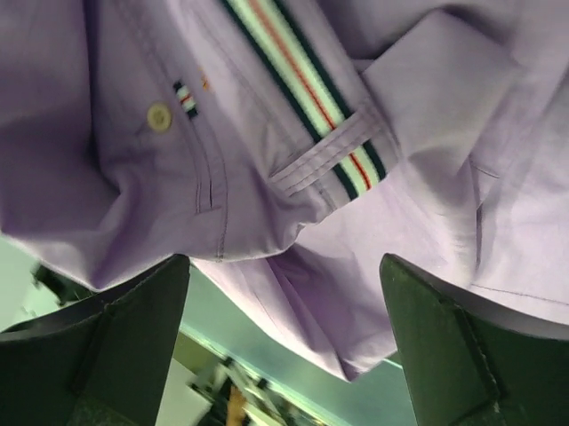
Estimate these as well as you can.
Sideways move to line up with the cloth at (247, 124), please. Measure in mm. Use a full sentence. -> Taken left-right from the claw, the cloth at (247, 124) is located 16 millimetres to the left.
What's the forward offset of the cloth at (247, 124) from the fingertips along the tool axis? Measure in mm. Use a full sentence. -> Only counting the approach direction, the cloth at (247, 124) is forward of the fingertip plane by 53 millimetres.
